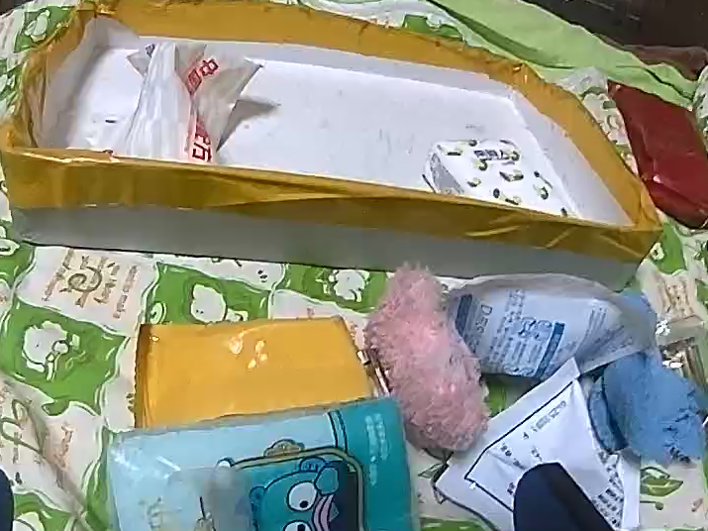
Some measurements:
A list sorted from nearest to farthest from the camera puts the red packet located at <669, 159> before the teal cartoon tissue pack located at <268, 526>. Is that order correct or wrong? Answer in JSON. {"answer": "wrong"}
If a grayscale depth render shows close things white and distant things black, which would be blacker, the red packet located at <669, 159> or the pink fuzzy pouch? Answer in JSON. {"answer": "the red packet"}
In a mirror-image copy of the picture, is the red packet located at <669, 159> farther left than the pink fuzzy pouch? Answer in JSON. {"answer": "yes"}
To push the small lemon-print pack located at <491, 174> off the farther of the photo's left and right edges, which side of it do I poke, left or right? Answer in JSON. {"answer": "right"}
If someone looks at a mirrored copy of this photo, which side, right or left, should they search for the red packet located at <669, 159>? Answer in JSON. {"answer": "left"}
To pan the camera from the yellow pack located at <249, 363> toward the small lemon-print pack located at <491, 174>, which way should it turn, right or left? Answer in JSON. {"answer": "right"}
